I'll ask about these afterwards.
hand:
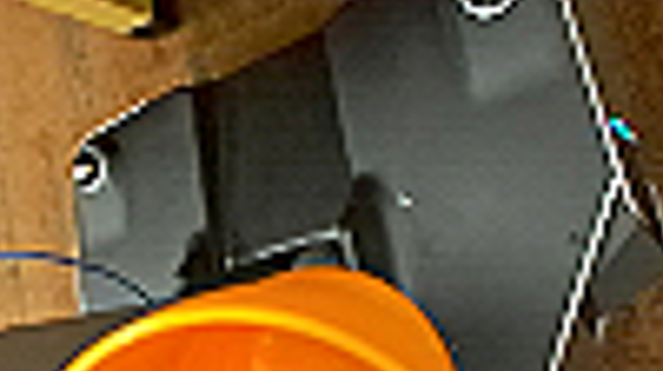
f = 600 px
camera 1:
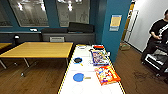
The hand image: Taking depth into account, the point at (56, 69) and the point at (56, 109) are 0.083 m apart.
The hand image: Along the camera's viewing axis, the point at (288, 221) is 0.638 m out.
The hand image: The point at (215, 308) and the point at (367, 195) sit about 0.444 m from each other.
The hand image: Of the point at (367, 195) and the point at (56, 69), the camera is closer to the point at (367, 195).
